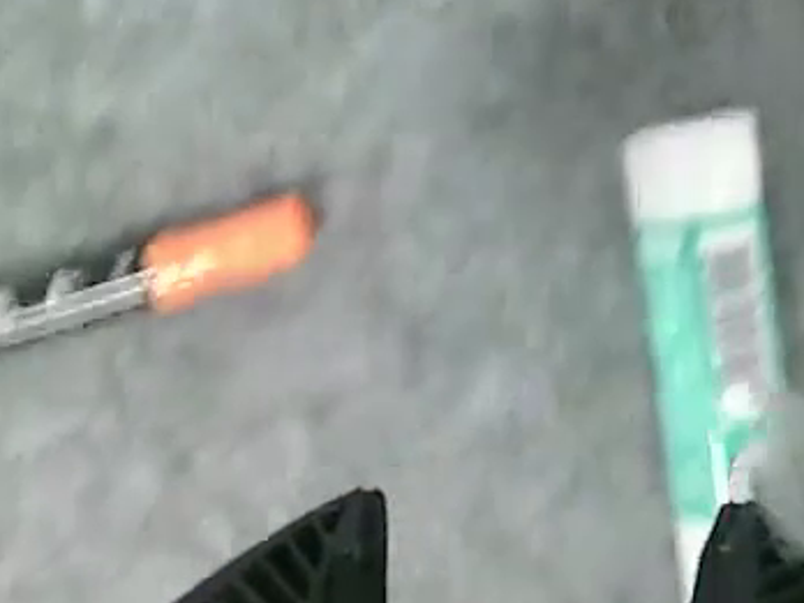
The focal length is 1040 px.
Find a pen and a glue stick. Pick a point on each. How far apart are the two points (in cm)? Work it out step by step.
Pen: at (12, 324), depth: about 18.6 cm
Glue stick: at (715, 308), depth: about 16.6 cm
Offset across the image: about 12.0 cm
Depth offset = 18.6 - 16.6 = 2.0 cm
Distance = sqrt(offset across the image^2 + depth offset^2) = sqrt(12.0^2 + 2.0^2) = 12.2 cm
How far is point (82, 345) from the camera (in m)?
0.19
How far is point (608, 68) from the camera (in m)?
0.18
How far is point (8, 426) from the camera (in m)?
0.19
